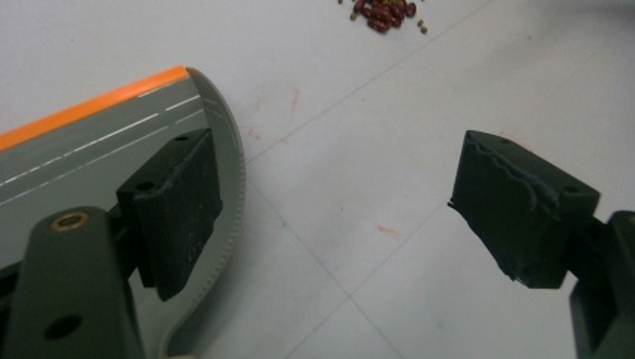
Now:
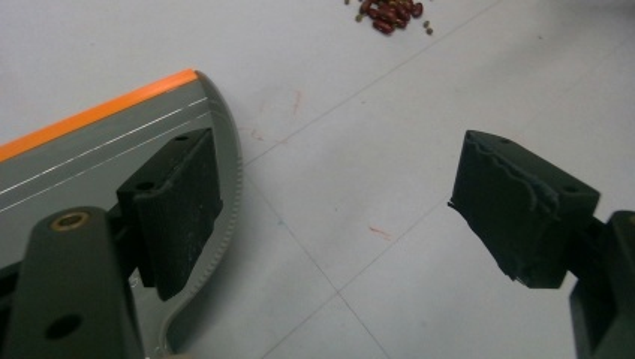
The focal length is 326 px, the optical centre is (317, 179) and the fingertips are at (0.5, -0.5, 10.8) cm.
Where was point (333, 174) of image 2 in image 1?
[336, 172]
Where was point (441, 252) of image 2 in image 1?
[451, 250]
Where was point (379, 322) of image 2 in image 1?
[394, 326]
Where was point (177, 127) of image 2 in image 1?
[170, 126]
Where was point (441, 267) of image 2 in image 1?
[452, 265]
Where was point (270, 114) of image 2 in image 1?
[267, 112]
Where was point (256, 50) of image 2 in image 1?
[251, 47]
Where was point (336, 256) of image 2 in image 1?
[345, 258]
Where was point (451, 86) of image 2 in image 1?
[449, 83]
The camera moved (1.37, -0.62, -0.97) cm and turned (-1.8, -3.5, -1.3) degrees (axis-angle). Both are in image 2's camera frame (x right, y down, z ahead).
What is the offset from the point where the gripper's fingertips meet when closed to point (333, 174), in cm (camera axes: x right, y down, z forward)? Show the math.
Match in image 1: (336, 172)
Lens distortion: small
Corrected for the turn = (336, 172) rotated by (1.8, 3.5, 1.3) degrees = (356, 162)
Parallax in x = 356 − 333 = 23 px
Pixels from centre = 356 − 317 = 39 px
Depth = (focal length × move right − pixels from centre × move ahead) / parallax = (326 × 1.37 − 39 × (-0.97)) / 23 = (446.62 − (-37.83)) / 23 = 484.45 / 23 = 21.1 cm
Right of the camera = (x − centre x) × depth / focal length = (333 − 317) × 21.1 / 326 = 1.0 cm
Down from the camera = (y − centre y) × depth / focal length = (174 − 179) × 21.1 / 326 = -0.3 cm
From the fingertips = (right, down, depth) − fingertips = (1.0, -0.3, 21.1) − (0.5, -0.5, 10.8) = (0.5, 0.2, 10.3) cm
Is that point where the fingertips would close? no
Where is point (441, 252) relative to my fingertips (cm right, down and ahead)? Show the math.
Match in image 1: (451, 250)
Lens distortion: small
Corrected for the turn = (451, 250) rotated by (1.8, 3.5, 1.3) degrees = (472, 244)
Parallax in x = 472 − 441 = 31 px
Pixels from centre = 472 − 317 = 155 px
Depth = (focal length × move right − pixels from centre × move ahead) / parallax = (326 × 1.37 − 155 × (-0.97)) / 31 = (446.62 − (-150.35)) / 31 = 596.97 / 31 = 19.3 cm
Right of the camera = (x − centre x) × depth / focal length = (441 − 317) × 19.3 / 326 = 7.3 cm
Down from the camera = (y − centre y) × depth / focal length = (252 − 179) × 19.3 / 326 = 4.3 cm
From the fingertips = (right, down, depth) − fingertips = (7.3, 4.3, 19.3) − (0.5, -0.5, 10.8) = (6.8, 4.8, 8.5) cm
Is that point where the fingertips would close? no
